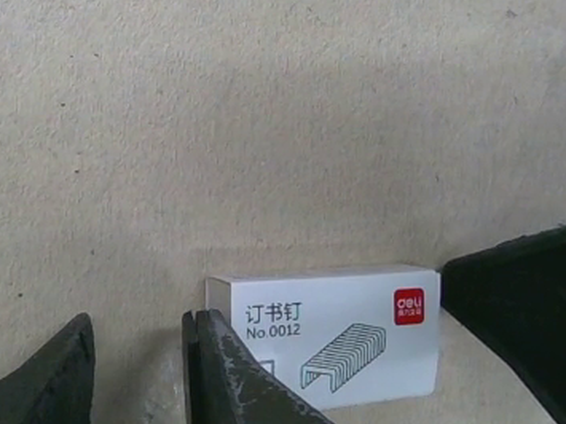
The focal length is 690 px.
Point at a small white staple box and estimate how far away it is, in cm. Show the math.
Location: (335, 327)
Opposite edges: (321, 271), (330, 407)
Span in pixels = sqrt((330 - 321)^2 + (407 - 271)^2) = 136 px
Actual span: about 3.1 cm
Depth = focal length * actual span / span in pixels = 690 * 3.1 / 136 = 15.7 cm
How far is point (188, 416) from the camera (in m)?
0.16
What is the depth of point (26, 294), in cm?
14.6
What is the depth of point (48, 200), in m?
0.15
